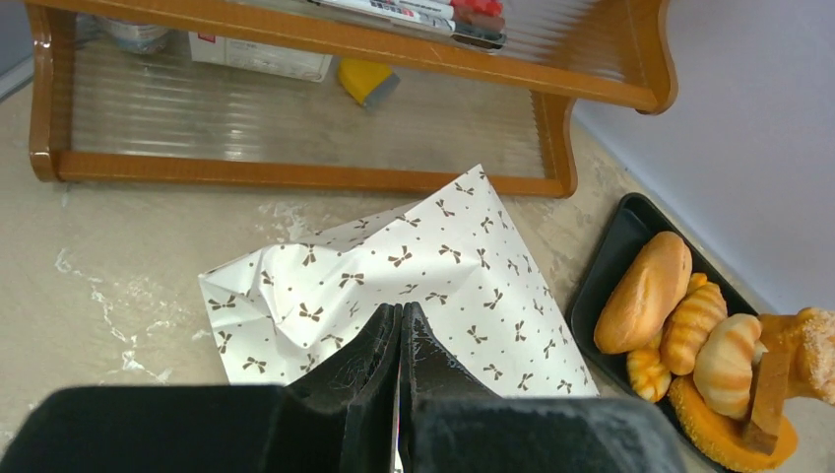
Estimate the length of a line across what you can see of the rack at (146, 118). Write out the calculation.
Actual size ≈ 50.2 cm
Edges: (33, 98), (673, 98)
Size in pixels = 673 − 33 = 640 px
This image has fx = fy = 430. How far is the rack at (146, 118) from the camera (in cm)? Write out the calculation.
Distance from the camera = focal length × actual size ÷ size in pixels = 430 × 50.2 ÷ 640 = 33.7 cm
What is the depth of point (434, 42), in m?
0.295
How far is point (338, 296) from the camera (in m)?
0.277
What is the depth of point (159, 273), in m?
0.329
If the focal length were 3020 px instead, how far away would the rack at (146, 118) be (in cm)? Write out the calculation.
Distance from the camera = focal length × actual size ÷ size in pixels = 3020 × 50.2 ÷ 640 = 236.9 cm
